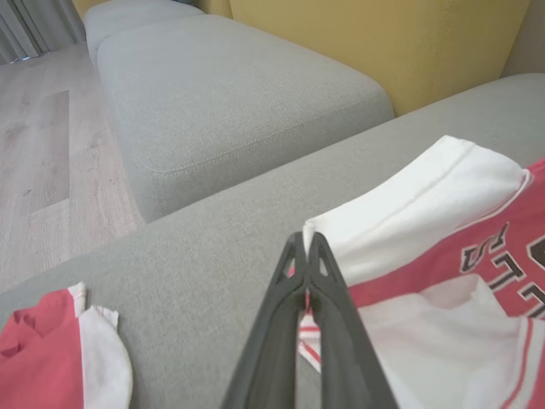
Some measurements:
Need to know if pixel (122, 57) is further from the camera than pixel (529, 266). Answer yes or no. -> yes
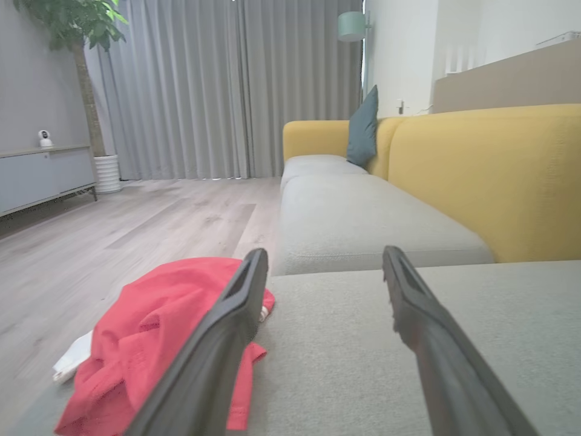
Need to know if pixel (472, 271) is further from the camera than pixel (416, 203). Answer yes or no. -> no
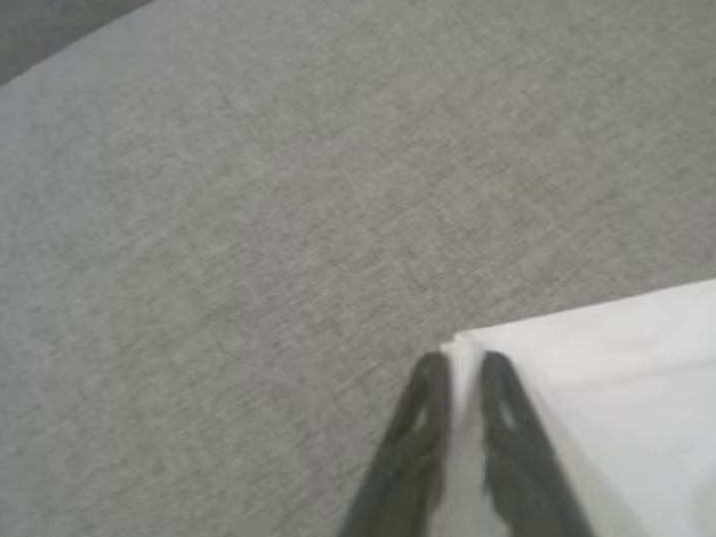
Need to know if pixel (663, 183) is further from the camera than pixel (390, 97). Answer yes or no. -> no
